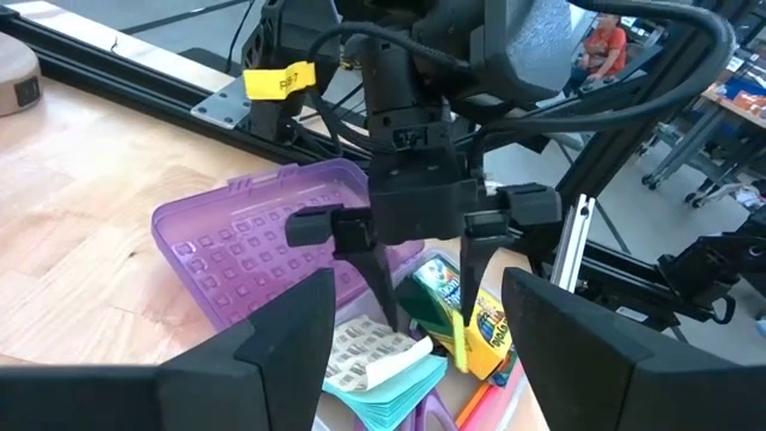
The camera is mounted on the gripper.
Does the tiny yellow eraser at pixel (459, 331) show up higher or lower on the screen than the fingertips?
In the photo, the tiny yellow eraser at pixel (459, 331) appears lower than the fingertips.
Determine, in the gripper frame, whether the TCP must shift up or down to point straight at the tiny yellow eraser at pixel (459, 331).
To aim directly at the tiny yellow eraser at pixel (459, 331), the end effector must shift, in its own frame, down.
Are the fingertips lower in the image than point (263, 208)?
Yes.
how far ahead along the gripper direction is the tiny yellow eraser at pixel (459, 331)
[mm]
The approach-axis offset between the TCP and the tiny yellow eraser at pixel (459, 331) is 159 mm.
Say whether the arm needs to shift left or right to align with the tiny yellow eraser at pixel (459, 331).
In the photo, the tiny yellow eraser at pixel (459, 331) is found to the right of the gripper.
